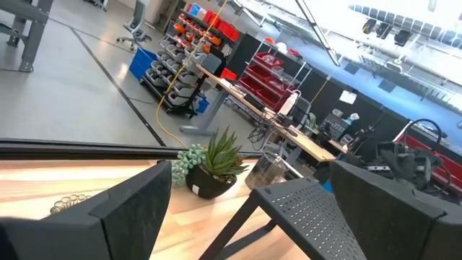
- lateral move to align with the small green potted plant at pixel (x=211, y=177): left 5 centimeters
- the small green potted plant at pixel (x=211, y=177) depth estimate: 41 centimeters
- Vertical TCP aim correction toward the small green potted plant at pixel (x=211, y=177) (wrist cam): down
